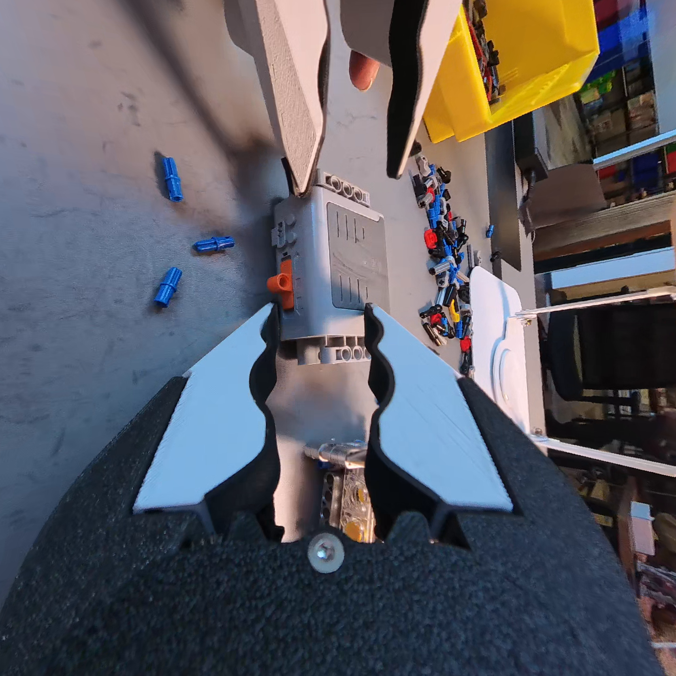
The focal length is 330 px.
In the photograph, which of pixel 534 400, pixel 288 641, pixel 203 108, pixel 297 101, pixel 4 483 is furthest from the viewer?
pixel 534 400

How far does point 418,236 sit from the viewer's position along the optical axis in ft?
0.865

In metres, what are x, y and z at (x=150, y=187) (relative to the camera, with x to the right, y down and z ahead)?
(-0.070, -0.056, 0.120)

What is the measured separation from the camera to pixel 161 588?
1.81 inches

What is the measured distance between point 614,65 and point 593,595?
5.657 metres

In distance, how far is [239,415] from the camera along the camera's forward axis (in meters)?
0.081

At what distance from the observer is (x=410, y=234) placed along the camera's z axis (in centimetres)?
25.5

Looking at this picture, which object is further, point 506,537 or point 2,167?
point 2,167

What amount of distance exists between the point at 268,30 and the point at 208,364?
0.331 feet

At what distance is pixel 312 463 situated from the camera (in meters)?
0.165

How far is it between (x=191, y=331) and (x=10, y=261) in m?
0.055

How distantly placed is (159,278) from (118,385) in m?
0.041

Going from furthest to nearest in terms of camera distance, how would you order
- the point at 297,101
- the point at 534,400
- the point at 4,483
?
the point at 534,400, the point at 297,101, the point at 4,483

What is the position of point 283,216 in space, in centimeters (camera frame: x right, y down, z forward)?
(-2.5, -5.6, 15.1)

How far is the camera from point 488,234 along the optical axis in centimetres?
37.3

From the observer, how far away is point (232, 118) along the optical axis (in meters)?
0.149

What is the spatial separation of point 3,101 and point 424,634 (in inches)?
6.34

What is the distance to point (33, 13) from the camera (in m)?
0.099

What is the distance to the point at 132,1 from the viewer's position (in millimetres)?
122

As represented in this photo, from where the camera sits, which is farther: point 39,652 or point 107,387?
point 107,387

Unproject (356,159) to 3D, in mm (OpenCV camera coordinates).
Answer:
(12, -115, 214)

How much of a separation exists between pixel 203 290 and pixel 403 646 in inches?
4.91

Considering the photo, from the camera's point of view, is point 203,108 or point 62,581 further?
point 203,108
